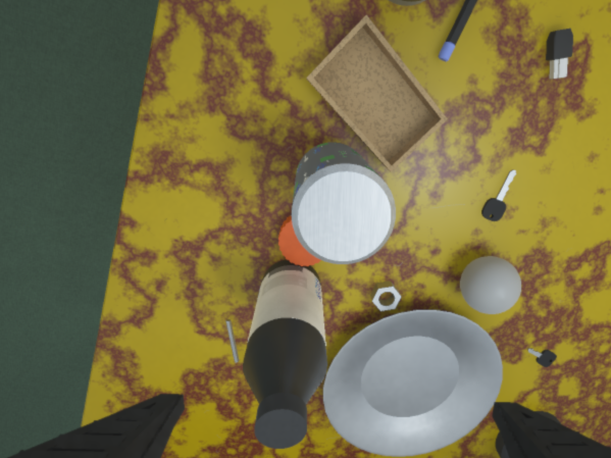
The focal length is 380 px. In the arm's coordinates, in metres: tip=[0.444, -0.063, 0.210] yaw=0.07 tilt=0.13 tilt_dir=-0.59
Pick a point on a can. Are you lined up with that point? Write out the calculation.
Can: at (341, 205)
Spot straight below the gripper: (318, 216)
Offset right in the picture ~ 0.013 m
Offset up in the picture ~ 0.006 m
Picture right, in the arm's axes = (cos(yaw), sin(yaw)) = (cos(0.07), sin(0.07)) = (0.998, 0.070)
Picture up, in the arm's axes = (-sin(yaw), cos(yaw)) = (-0.070, 0.998)
Move = offset right * picture right + offset up * picture up = 0.013 * (0.998, 0.070) + 0.006 * (-0.070, 0.998) = (0.013, 0.007) m
New position = tip + move = (0.444, -0.063) + (0.013, 0.007) = (0.457, -0.056) m
Length of the move = sqrt(0.013**2 + 0.007**2) = 0.015 m
Lined up (within 0.02 m)? 0.015 < 0.02, so yes
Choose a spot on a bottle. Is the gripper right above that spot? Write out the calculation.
Bottle: at (286, 352)
Spot straight below the gripper: (318, 216)
Offset right in the picture ~ -0.021 m
Offset up in the picture ~ -0.088 m
Picture right, in the arm's axes = (cos(yaw), sin(yaw)) = (cos(0.07), sin(0.07)) = (0.998, 0.070)
Picture up, in the arm's axes = (-sin(yaw), cos(yaw)) = (-0.070, 0.998)
Move = offset right * picture right + offset up * picture up = -0.021 * (0.998, 0.070) + (-0.088) * (-0.070, 0.998) = (-0.015, -0.089) m
New position = tip + move = (0.444, -0.063) + (-0.015, -0.089) = (0.429, -0.152) m
Length of the move = sqrt((-0.015)**2 + (-0.089)**2) = 0.090 m
Lined up (within 0.02 m)? 0.090 >= 0.02, so no
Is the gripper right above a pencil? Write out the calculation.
Pencil: at (464, 14)
Spot straight below the gripper: (318, 216)
Offset right in the picture ~ 0.120 m
Offset up in the picture ~ 0.132 m
Picture right, in the arm's axes = (cos(yaw), sin(yaw)) = (cos(0.07), sin(0.07)) = (0.998, 0.070)
Picture up, in the arm's axes = (-sin(yaw), cos(yaw)) = (-0.070, 0.998)
Move = offset right * picture right + offset up * picture up = 0.120 * (0.998, 0.070) + 0.132 * (-0.070, 0.998) = (0.111, 0.140) m
New position = tip + move = (0.444, -0.063) + (0.111, 0.140) = (0.555, 0.077) m
Length of the move = sqrt(0.111**2 + 0.140**2) = 0.179 m
Lined up (within 0.02 m)? 0.179 >= 0.02, so no
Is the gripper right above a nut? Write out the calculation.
Nut: at (387, 302)
Spot straight below the gripper: (318, 216)
Offset right in the picture ~ 0.074 m
Offset up in the picture ~ -0.129 m
Picture right, in the arm's axes = (cos(yaw), sin(yaw)) = (cos(0.07), sin(0.07)) = (0.998, 0.070)
Picture up, in the arm's axes = (-sin(yaw), cos(yaw)) = (-0.070, 0.998)
Move = offset right * picture right + offset up * picture up = 0.074 * (0.998, 0.070) + (-0.129) * (-0.070, 0.998) = (0.083, -0.124) m
New position = tip + move = (0.444, -0.063) + (0.083, -0.124) = (0.527, -0.187) m
Length of the move = sqrt(0.083**2 + (-0.124)**2) = 0.149 m
Lined up (within 0.02 m)? 0.149 >= 0.02, so no
